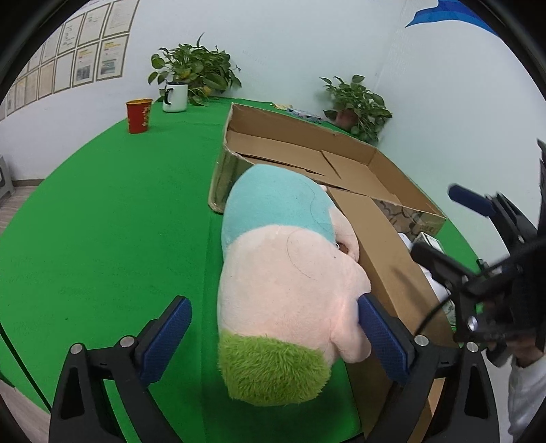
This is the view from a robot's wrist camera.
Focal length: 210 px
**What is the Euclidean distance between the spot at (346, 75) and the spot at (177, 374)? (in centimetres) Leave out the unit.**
169.7

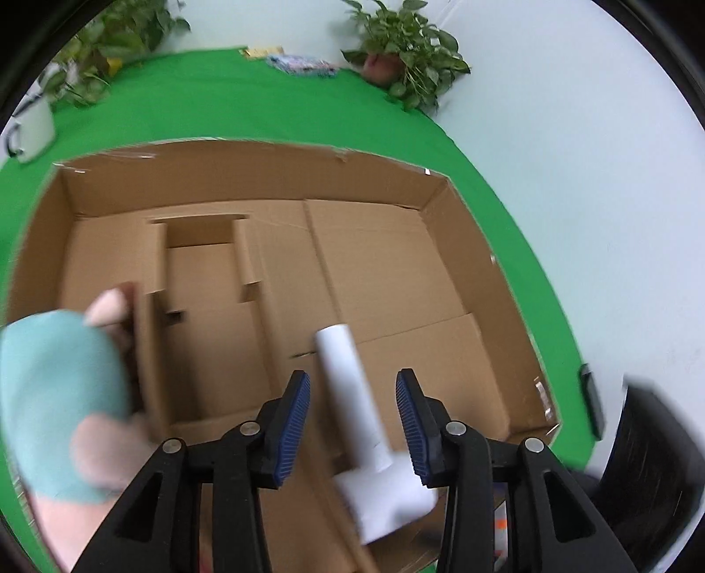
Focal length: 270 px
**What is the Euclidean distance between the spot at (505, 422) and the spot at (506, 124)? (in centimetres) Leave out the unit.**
82.3

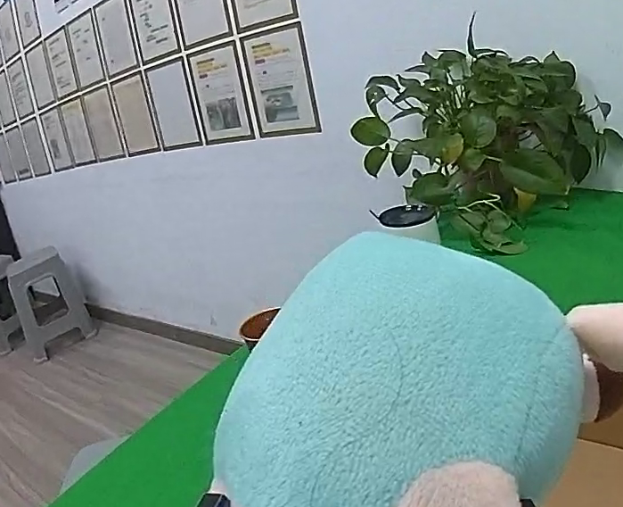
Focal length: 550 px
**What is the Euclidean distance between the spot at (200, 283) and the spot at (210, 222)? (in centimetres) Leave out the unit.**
28.0

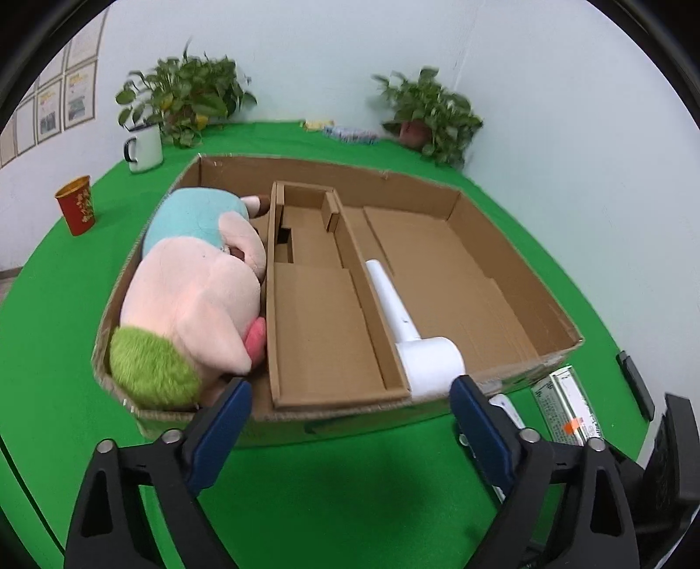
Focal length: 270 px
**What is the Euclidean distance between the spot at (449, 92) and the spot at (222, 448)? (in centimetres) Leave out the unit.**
151.1

